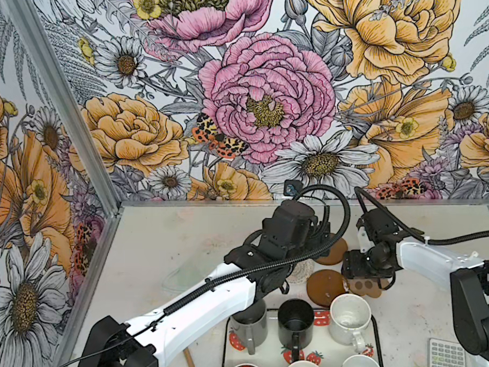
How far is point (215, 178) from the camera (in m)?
1.226
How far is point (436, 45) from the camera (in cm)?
93.4
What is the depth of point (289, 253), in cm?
65.7
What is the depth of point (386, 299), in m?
1.025
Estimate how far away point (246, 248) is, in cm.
63.1
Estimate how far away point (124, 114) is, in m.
1.056
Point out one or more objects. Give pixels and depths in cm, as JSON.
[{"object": "black mug", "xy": [295, 316], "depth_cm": 93.1}]
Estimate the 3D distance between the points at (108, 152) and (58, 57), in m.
0.269
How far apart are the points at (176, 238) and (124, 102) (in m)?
0.379
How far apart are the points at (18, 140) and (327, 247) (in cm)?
70.6
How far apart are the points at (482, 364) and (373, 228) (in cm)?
36.8
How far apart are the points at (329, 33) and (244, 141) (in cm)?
35.5
